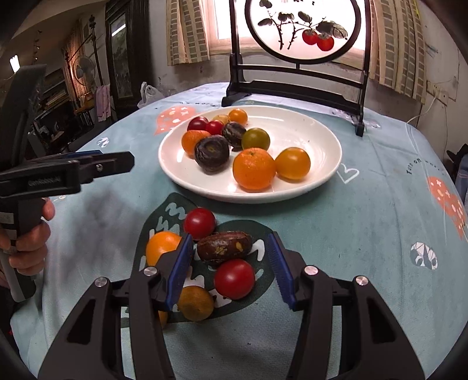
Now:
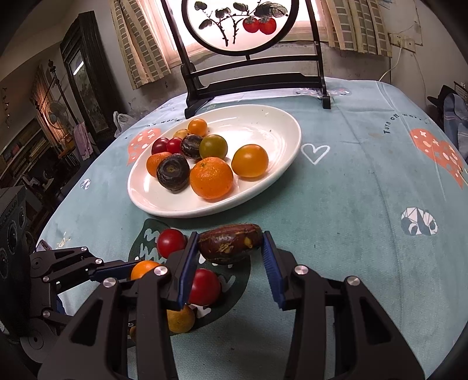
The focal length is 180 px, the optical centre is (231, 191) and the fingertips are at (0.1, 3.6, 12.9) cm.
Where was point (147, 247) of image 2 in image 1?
[168, 221]
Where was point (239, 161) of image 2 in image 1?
[284, 160]
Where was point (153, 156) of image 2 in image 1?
[191, 131]
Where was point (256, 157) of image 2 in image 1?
[301, 161]
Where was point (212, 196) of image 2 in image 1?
[252, 186]
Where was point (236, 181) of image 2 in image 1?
[274, 178]
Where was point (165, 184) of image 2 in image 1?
[202, 162]
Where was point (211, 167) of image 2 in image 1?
[260, 157]
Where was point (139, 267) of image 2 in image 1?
[158, 238]
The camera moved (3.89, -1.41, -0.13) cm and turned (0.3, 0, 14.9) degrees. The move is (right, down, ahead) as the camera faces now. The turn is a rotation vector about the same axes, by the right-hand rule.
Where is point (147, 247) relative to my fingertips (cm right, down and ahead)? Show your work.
Match in image 1: (168, 221)
Lens distortion: too large to triangulate
Depth ~ 18.0 cm
Right of the camera ~ -9.4 cm
Down from the camera ~ 6.3 cm
From the fingertips = (right, down, depth) - fingertips = (-9.4, 6.3, 18.0) - (0.1, 3.6, 12.9) = (-9.5, 2.7, 5.1) cm
If I closed now, would that point be between the fingertips? no
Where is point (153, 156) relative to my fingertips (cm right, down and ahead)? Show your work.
Match in image 1: (191, 131)
Lens distortion: too large to triangulate
Depth ~ 24.2 cm
Right of the camera ~ -11.5 cm
Down from the camera ~ -5.1 cm
From the fingertips = (right, down, depth) - fingertips = (-11.5, -5.1, 24.2) - (0.1, 3.6, 12.9) = (-11.6, -8.7, 11.3) cm
If I closed now, would that point be between the fingertips? no
